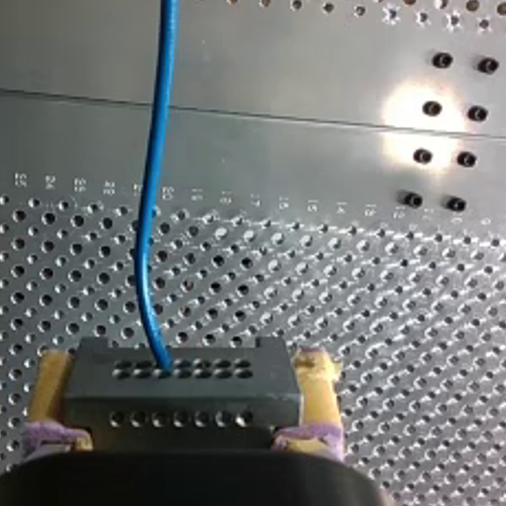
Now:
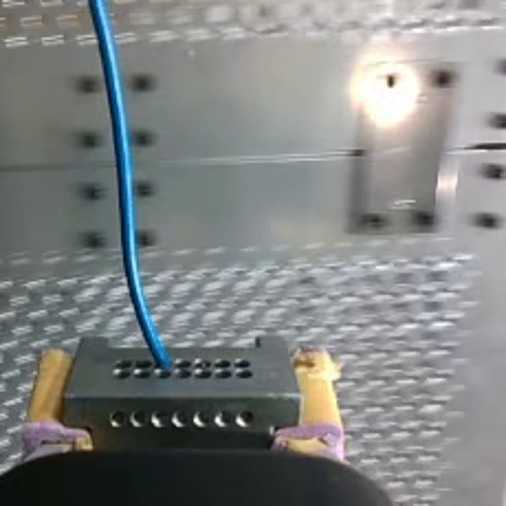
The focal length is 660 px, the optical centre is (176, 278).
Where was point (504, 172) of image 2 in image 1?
out of view
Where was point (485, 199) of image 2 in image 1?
out of view
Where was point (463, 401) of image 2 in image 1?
out of view
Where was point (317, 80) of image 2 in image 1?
out of view
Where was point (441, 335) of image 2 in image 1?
out of view
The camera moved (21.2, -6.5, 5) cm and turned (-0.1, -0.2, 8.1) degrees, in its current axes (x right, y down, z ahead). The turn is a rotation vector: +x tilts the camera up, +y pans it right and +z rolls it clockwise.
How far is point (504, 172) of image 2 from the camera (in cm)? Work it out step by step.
In image 1: out of view, so can't triangulate
Depth ≈ 40.7 cm
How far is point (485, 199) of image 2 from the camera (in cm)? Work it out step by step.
In image 1: out of view, so can't triangulate
Depth ≈ 41.2 cm
